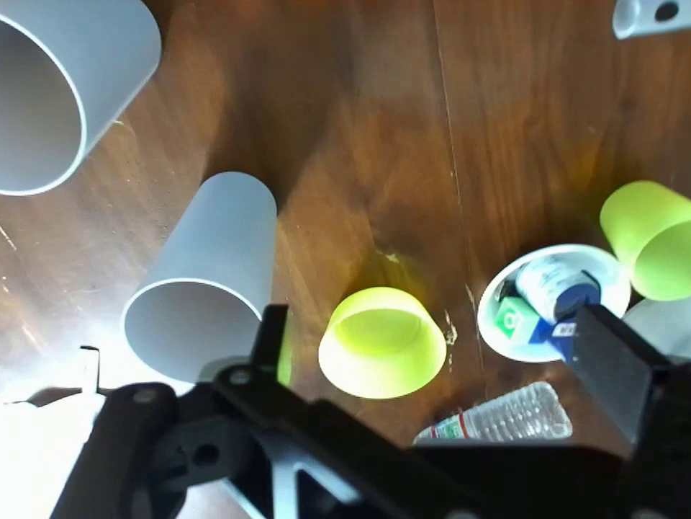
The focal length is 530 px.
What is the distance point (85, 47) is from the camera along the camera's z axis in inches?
9.97

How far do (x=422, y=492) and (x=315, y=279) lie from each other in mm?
431

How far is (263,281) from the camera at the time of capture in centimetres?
34.3

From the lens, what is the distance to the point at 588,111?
41.9cm

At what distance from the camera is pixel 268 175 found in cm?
44.2

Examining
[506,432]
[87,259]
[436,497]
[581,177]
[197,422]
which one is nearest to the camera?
[436,497]

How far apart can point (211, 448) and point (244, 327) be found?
26.0 cm

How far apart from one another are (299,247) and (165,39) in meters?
0.200

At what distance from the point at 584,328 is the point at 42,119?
0.995ft

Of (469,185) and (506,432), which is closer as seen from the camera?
(469,185)

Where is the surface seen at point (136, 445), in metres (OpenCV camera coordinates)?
(-0.036, 0.032, 0.091)

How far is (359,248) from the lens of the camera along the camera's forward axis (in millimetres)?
484

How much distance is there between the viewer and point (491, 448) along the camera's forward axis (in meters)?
0.095

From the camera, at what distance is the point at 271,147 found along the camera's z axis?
16.87 inches

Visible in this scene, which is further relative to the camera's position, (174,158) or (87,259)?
(87,259)

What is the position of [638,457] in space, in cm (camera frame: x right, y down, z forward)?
(4.4, 3.0, 8.1)

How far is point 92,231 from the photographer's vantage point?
466 millimetres

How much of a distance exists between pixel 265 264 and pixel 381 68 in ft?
0.563

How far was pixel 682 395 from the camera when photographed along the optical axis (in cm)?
10.4

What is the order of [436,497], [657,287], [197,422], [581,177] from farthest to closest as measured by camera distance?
[581,177]
[657,287]
[197,422]
[436,497]

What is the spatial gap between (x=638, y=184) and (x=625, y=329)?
0.362 m

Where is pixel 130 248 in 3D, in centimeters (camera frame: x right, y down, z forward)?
(-19.6, -1.0, 47.7)

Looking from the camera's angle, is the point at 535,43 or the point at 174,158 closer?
the point at 535,43
